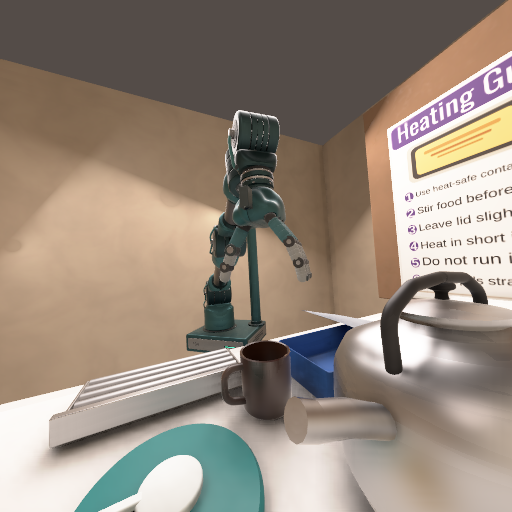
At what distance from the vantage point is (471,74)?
1138mm

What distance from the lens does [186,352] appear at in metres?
1.918

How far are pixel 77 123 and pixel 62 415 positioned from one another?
2.318 m

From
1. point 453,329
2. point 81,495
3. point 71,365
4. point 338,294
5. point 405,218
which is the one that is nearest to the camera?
point 453,329

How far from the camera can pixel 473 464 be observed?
11.1 cm

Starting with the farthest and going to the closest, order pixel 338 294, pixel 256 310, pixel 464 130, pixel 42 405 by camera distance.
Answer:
1. pixel 338 294
2. pixel 464 130
3. pixel 256 310
4. pixel 42 405

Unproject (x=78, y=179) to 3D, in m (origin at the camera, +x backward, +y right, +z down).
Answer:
(-1.657, -1.490, -0.642)

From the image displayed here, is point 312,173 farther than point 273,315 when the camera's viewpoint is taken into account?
Yes

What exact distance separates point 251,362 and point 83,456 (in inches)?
9.52

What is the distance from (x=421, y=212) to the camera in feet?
4.352

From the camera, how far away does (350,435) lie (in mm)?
121

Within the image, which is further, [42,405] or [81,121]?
[81,121]

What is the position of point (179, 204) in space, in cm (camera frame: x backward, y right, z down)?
(-198.4, -76.9, -51.7)

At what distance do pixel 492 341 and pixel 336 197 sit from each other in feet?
9.217

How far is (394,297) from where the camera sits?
16.5cm

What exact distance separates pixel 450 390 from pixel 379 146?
2.004 meters

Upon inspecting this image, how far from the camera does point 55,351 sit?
1.526m

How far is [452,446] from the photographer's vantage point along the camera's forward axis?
118 millimetres

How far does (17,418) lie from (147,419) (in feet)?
0.757

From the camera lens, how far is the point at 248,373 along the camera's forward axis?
0.307m

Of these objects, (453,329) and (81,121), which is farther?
(81,121)

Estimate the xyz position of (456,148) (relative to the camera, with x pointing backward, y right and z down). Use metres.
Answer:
(-1.160, 1.178, -0.631)

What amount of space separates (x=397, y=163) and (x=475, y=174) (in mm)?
459
